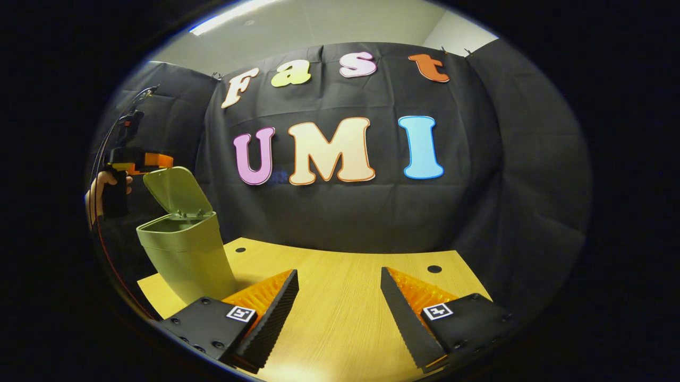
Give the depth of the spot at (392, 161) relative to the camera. It's 612 mm away.
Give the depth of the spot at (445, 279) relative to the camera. It's 445 mm away.
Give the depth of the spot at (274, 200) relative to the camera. It's 774 mm away.
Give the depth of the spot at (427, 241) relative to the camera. It's 650 mm away.
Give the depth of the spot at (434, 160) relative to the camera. It's 567 mm away.
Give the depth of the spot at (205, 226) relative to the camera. It's 315 mm away.
